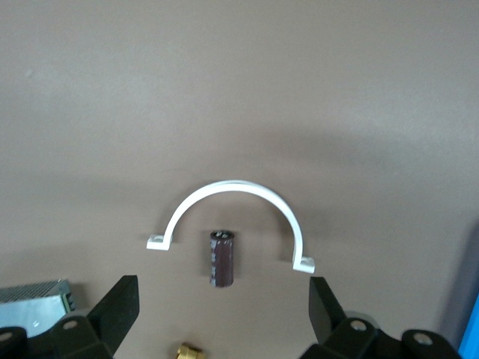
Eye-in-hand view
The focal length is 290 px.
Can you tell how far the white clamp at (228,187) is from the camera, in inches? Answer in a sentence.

Seen from the camera, the white clamp at (228,187) lies at a depth of 12.5 in.

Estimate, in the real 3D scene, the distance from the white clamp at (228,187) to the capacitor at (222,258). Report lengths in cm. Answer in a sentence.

The distance from the white clamp at (228,187) to the capacitor at (222,258) is 8.4 cm.

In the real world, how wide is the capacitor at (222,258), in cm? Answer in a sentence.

To fit around the capacitor at (222,258), the fingers should spread 2.6 cm.

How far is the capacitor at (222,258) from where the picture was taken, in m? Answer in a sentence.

From where the picture was taken, the capacitor at (222,258) is about 0.334 m away.

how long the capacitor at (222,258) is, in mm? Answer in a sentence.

The real-world length of the capacitor at (222,258) comes to approximately 67 mm.

